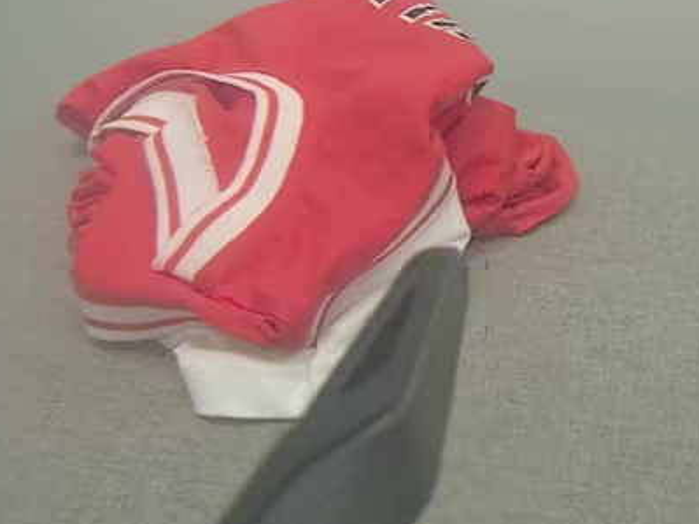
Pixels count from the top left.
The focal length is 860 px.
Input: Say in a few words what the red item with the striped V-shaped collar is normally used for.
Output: Wearing on the body
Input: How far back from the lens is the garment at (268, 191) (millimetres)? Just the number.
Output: 321
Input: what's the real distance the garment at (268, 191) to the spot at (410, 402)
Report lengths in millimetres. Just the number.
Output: 241
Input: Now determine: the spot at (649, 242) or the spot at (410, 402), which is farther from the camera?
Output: spot at (649, 242)
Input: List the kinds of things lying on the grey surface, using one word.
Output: Clothing
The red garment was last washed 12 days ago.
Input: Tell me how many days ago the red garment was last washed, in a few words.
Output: 12 days ago
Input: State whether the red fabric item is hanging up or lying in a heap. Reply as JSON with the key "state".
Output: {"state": "lying in a heap"}
